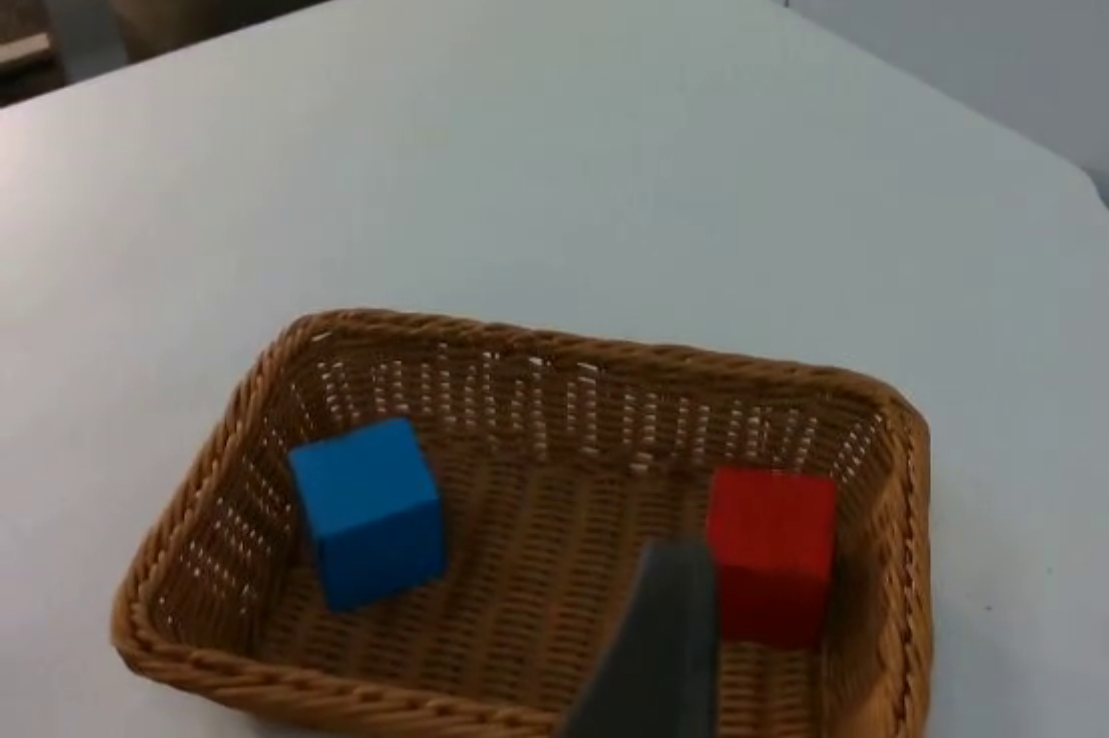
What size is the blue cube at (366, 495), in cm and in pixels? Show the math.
Physical size ≈ 6.9 cm
Endpoints: (347, 434), (396, 591)
Size in the image = √((396 - 347)² + (591 - 434)²) = 164 px
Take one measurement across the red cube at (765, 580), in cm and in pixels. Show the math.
Physical size ≈ 6.9 cm
Endpoints: (760, 642), (775, 472)
Size in the image = √((775 - 760)² + (642 - 472)²) = 171 px
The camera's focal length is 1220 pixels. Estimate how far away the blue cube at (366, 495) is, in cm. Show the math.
Depth = focal length · physical size / size in the image = 1220 · 6.9 / 164 = 51.3 cm
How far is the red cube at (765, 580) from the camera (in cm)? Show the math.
Depth = focal length · physical size / size in the image = 1220 · 6.9 / 171 = 49.2 cm
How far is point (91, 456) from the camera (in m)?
0.578
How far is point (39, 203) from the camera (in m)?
0.719
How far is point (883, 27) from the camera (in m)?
0.865
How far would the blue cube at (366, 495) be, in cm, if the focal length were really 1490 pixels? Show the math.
Depth = focal length · physical size / size in the image = 1490 · 6.9 / 164 = 62.7 cm
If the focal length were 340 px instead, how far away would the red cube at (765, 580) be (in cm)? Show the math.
Depth = focal length · physical size / size in the image = 340 · 6.9 / 171 = 13.7 cm
